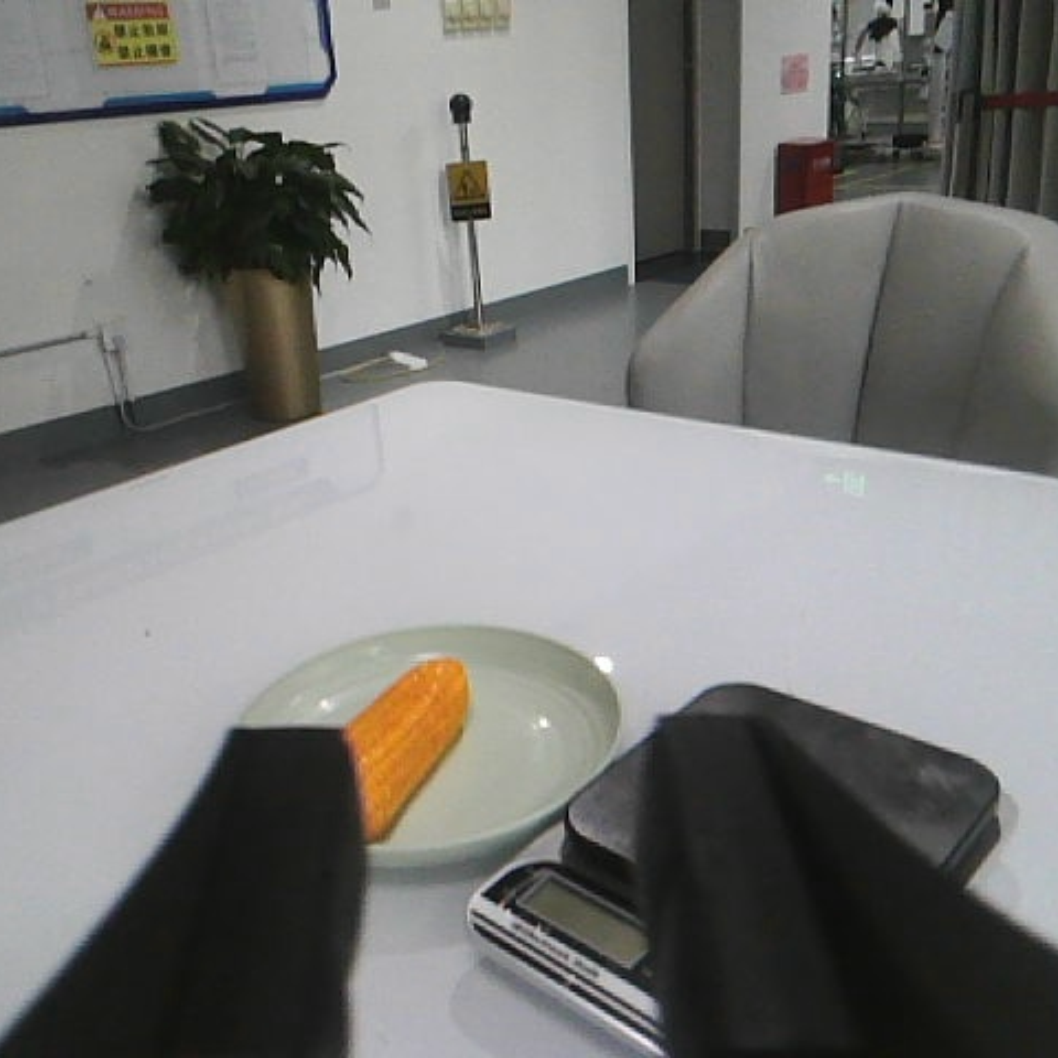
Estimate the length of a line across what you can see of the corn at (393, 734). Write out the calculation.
Actual size ≈ 4.3 cm
Edge pixels: (362, 712), (435, 765)
Size in the image = √((435 − 362)² + (765 − 712)²) = 90 px
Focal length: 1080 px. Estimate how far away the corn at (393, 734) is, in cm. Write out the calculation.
Depth = focal length × actual size / size in the image = 1080 × 4.3 / 90 = 51.6 cm
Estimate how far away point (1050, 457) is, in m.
1.001
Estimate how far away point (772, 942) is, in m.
0.079
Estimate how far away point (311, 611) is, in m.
0.729
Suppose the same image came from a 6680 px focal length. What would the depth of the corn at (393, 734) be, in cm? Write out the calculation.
Depth = focal length × actual size / size in the image = 6680 × 4.3 / 90 = 319.2 cm
